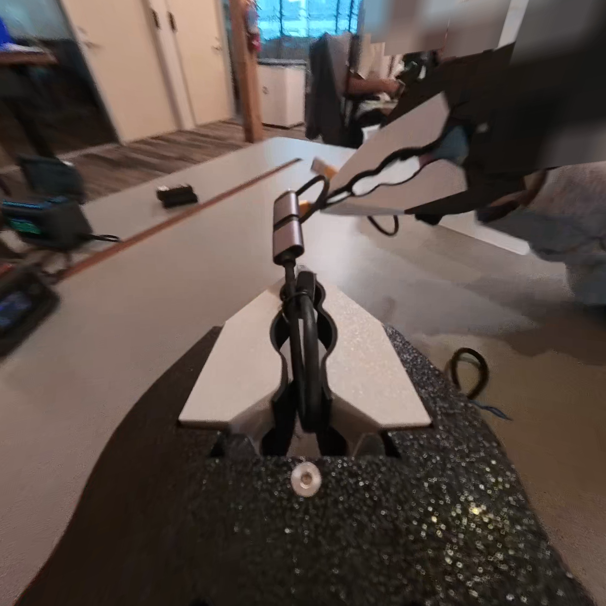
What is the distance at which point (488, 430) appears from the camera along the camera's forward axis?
0.204 ft

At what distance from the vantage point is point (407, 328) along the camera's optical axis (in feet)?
0.80

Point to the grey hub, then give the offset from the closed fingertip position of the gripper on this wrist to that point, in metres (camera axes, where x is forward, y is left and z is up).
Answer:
(287, 226), offset (-0.027, 0.008, 0.023)

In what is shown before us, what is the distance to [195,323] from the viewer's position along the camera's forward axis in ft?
0.80

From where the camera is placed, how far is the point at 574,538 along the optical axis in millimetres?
139

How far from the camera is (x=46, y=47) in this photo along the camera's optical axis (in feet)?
8.09

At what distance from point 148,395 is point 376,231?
364mm

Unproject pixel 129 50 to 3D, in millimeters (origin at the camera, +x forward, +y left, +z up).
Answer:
(2993, 2045, 2978)

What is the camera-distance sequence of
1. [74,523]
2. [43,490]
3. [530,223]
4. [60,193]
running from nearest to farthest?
[74,523], [43,490], [530,223], [60,193]

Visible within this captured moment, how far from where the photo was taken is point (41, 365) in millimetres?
208

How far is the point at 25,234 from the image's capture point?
1.030 feet

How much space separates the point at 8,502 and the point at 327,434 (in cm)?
18.8

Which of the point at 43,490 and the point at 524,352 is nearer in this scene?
the point at 43,490

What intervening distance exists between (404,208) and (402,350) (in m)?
0.13

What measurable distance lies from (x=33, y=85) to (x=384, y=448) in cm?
421.2

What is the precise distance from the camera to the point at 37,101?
254.5 cm

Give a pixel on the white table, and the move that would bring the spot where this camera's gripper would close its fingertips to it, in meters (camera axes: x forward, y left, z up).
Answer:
(164,311), offset (0.100, 0.138, -0.024)

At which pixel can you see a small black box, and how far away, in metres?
[177,195], 0.413 metres

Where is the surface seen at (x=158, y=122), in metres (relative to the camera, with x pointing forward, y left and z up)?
(3.545, 2.013, 2.511)

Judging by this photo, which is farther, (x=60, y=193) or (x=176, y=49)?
(x=176, y=49)
